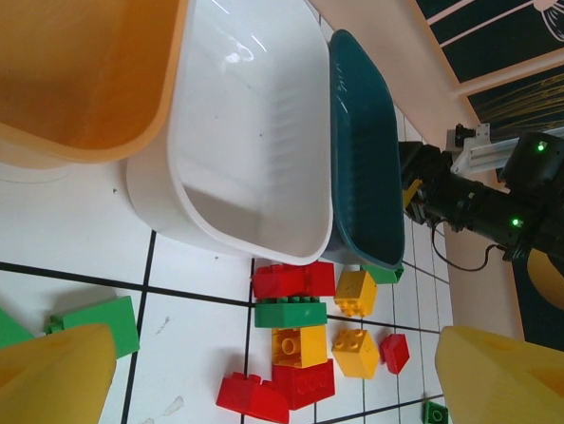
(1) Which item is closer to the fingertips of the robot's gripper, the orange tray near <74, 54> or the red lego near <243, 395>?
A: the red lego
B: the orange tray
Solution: A: the red lego
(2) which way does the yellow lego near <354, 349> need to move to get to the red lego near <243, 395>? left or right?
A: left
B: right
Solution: A: left
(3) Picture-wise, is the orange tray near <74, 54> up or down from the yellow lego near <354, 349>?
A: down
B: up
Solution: B: up
